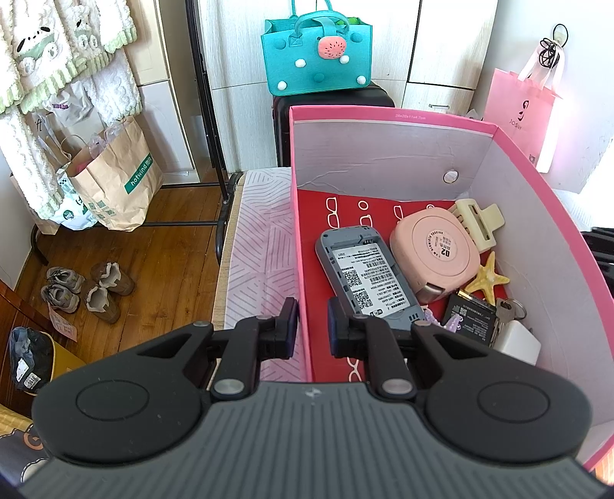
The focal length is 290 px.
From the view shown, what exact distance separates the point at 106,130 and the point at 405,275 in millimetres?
1046

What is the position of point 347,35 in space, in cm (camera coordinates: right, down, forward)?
(9.6, -54.4, 62.9)

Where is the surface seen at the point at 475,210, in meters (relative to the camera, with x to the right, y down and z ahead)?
(0.157, -0.026, 0.244)

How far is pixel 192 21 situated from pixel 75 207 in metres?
0.795

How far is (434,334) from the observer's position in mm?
83

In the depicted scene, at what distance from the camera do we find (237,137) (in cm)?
102.8

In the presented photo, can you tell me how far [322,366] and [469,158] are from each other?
0.246 meters

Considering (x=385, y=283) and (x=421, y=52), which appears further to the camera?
(x=421, y=52)

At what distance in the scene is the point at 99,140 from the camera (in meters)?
0.772

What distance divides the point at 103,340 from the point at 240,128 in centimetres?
96.3

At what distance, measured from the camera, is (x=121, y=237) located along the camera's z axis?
1107 millimetres

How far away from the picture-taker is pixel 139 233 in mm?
1122

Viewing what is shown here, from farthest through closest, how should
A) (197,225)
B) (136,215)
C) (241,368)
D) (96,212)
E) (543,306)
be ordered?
1. (197,225)
2. (136,215)
3. (96,212)
4. (543,306)
5. (241,368)

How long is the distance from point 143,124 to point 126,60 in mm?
316

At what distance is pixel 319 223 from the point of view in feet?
0.785

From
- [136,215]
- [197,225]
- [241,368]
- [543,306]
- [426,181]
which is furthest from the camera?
[197,225]

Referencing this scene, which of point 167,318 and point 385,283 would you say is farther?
point 167,318

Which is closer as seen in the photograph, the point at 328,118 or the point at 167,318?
the point at 328,118

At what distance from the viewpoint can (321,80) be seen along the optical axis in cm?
73.0

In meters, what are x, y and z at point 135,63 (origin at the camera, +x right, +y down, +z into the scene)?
(-0.662, -0.651, 0.773)

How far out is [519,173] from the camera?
20.7cm

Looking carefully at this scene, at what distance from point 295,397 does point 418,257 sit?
174 millimetres

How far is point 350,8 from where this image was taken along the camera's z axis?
0.698 m
